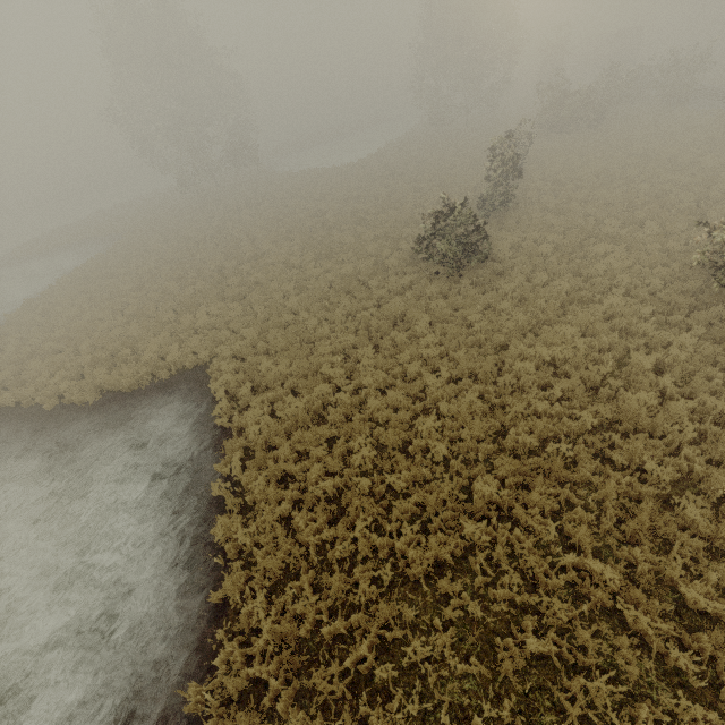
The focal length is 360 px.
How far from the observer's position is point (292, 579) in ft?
24.1

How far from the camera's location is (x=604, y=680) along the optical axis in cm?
500

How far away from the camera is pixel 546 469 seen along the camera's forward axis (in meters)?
7.66

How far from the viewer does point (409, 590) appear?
6.76m

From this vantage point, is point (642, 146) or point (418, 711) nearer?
point (418, 711)

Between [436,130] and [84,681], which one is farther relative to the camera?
[436,130]

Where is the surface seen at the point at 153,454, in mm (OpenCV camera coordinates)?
(-6446, 2847, 11180)

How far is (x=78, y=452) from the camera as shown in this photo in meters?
12.0

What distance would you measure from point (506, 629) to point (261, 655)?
4.29 meters

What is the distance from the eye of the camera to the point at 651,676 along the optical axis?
17.2 feet

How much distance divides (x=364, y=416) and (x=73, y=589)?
790 centimetres

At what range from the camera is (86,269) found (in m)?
27.9

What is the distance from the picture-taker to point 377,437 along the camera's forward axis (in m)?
9.68

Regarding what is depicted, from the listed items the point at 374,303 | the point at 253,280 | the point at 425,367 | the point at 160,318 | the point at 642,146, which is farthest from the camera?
the point at 642,146

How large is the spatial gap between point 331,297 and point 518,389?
29.0 feet

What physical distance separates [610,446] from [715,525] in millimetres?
2088

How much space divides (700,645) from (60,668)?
1120 centimetres

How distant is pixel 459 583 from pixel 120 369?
14.9 metres

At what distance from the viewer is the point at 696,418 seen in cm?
811

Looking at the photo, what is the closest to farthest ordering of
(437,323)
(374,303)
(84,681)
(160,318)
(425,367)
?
(84,681) < (425,367) < (437,323) < (374,303) < (160,318)

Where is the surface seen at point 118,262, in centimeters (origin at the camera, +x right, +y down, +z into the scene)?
(-1897, -779, 2817)

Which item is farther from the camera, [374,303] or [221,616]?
[374,303]
